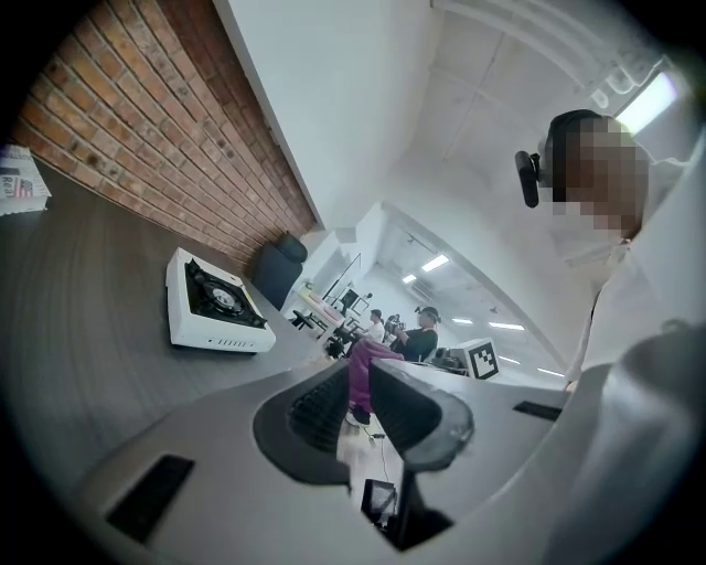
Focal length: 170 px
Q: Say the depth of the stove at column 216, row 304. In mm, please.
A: 331 millimetres
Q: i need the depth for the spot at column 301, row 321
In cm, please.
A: 144.4 centimetres
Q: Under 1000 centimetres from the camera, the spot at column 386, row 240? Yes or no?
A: yes
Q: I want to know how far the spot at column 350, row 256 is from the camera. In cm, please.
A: 289.4 centimetres
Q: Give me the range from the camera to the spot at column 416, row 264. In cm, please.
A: 476.5 centimetres
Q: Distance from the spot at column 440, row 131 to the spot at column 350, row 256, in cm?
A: 225.7 centimetres
